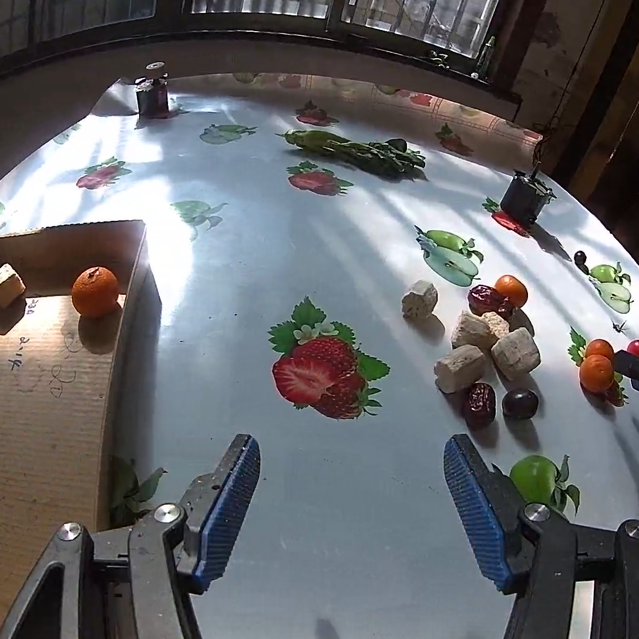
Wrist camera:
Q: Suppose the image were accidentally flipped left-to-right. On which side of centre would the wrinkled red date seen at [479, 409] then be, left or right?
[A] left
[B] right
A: A
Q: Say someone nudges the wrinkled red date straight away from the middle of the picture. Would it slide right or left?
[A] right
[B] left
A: A
